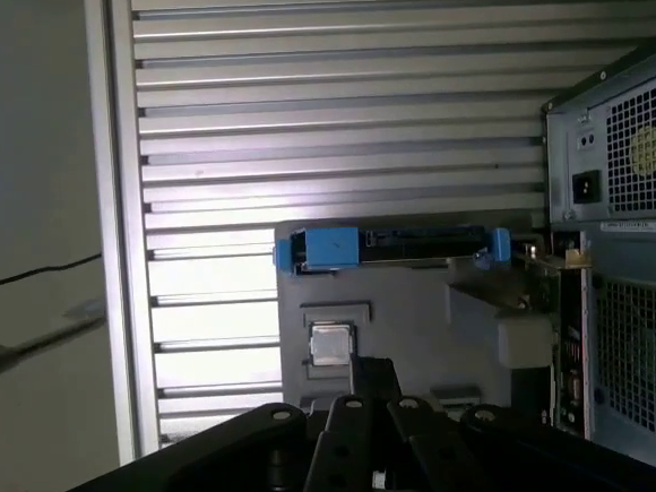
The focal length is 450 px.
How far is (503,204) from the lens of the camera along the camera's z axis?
0.376m

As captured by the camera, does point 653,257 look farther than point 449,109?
No

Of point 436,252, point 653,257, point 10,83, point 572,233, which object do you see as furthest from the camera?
point 10,83

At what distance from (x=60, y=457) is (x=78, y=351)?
0.982ft

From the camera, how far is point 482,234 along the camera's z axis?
0.737 ft

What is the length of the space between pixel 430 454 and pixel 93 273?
1.306 meters

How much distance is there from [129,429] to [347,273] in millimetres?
229

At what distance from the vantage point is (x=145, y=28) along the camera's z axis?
37.2 centimetres

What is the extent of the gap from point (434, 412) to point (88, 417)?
1363 millimetres

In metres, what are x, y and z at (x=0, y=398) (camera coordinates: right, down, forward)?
(-0.884, 0.413, 1.214)

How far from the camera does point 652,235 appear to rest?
252 millimetres

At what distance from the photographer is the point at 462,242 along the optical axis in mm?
225

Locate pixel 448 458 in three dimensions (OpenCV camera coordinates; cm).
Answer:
(2.4, 4.3, 8.9)

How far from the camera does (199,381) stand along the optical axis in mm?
382

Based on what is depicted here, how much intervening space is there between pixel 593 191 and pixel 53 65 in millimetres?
1358

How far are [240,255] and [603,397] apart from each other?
11.60 inches

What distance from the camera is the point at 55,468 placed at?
4.016 feet

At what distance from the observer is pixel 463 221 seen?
0.375 metres

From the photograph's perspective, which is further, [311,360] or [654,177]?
[311,360]

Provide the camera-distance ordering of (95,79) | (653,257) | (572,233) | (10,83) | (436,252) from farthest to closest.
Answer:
1. (10,83)
2. (95,79)
3. (572,233)
4. (653,257)
5. (436,252)

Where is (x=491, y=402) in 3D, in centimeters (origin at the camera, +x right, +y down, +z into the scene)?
(13.9, 13.3, 37.3)

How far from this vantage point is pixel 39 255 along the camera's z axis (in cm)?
121.7
